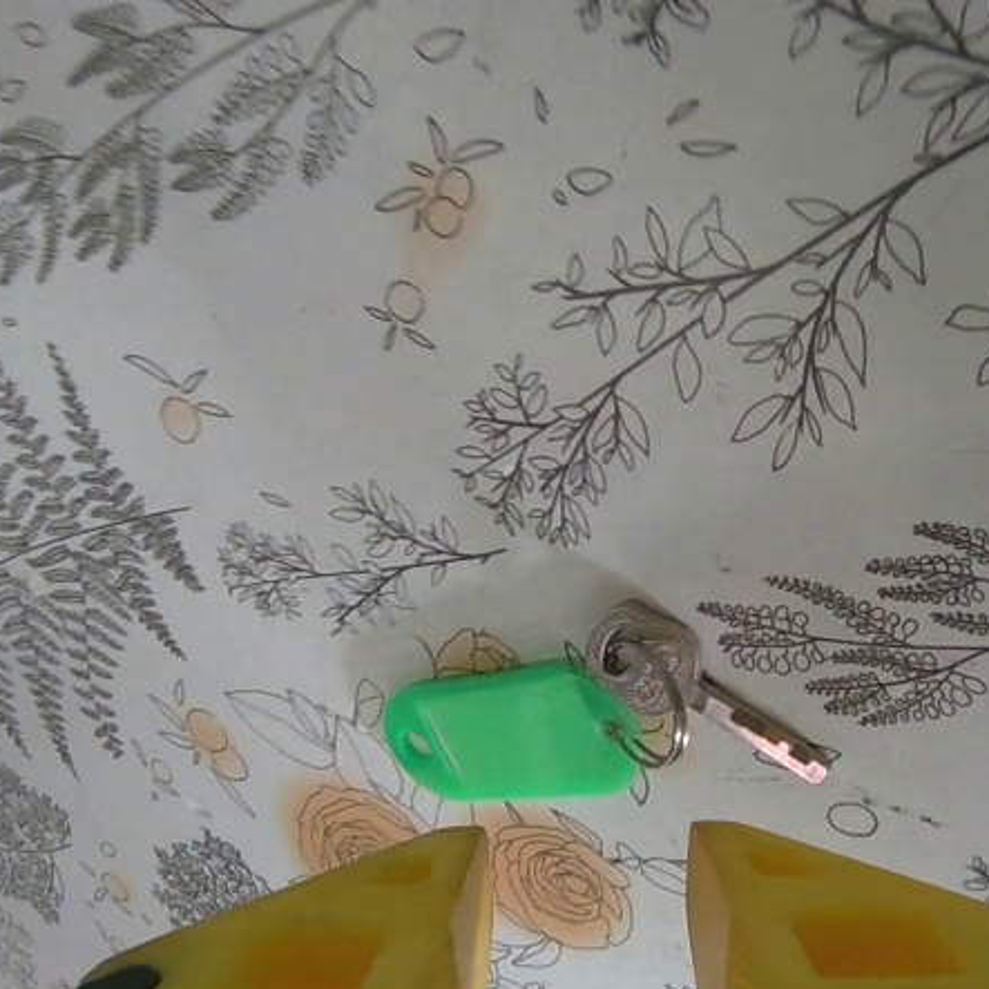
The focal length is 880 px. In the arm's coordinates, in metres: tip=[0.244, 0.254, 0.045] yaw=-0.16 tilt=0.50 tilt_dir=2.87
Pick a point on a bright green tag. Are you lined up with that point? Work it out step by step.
Bright green tag: at (516, 735)
Going straight down, the gripper lands at: (694, 721)
Gap right in the picture: about -0.026 m
Gap up in the picture: about -0.008 m
Picture right, in the arm's axes = (cos(yaw), sin(yaw)) = (cos(-0.16), sin(-0.16)) = (0.987, -0.159)
Picture up, in the arm's axes = (-sin(yaw), cos(yaw)) = (0.159, 0.987)
Move = gap right * picture right + gap up * picture up = -0.026 * (0.987, -0.159) + (-0.008) * (0.159, 0.987) = (-0.027, -0.004) m
New position = tip + move = (0.244, 0.254) + (-0.027, -0.004) = (0.217, 0.250) m
Distance to move = sqrt((-0.027)^2 + (-0.004)^2) = 0.027 m
Lined up (within 0.02 m)? 0.027 >= 0.02, so no
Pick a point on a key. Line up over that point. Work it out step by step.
Key: at (635, 623)
Going straight down, the gripper lands at: (694, 721)
Gap right in the picture: about -0.008 m
Gap up in the picture: about 0.013 m
Picture right, in the arm's axes = (cos(yaw), sin(yaw)) = (cos(-0.16), sin(-0.16)) = (0.987, -0.159)
Picture up, in the arm's axes = (-sin(yaw), cos(yaw)) = (0.159, 0.987)
Move = gap right * picture right + gap up * picture up = -0.008 * (0.987, -0.159) + 0.013 * (0.159, 0.987) = (-0.006, 0.014) m
New position = tip + move = (0.244, 0.254) + (-0.006, 0.014) = (0.238, 0.268) m
Distance to move = sqrt((-0.006)^2 + 0.014^2) = 0.015 m
Lined up already (within 0.02 m)? 0.015 < 0.02, so yes
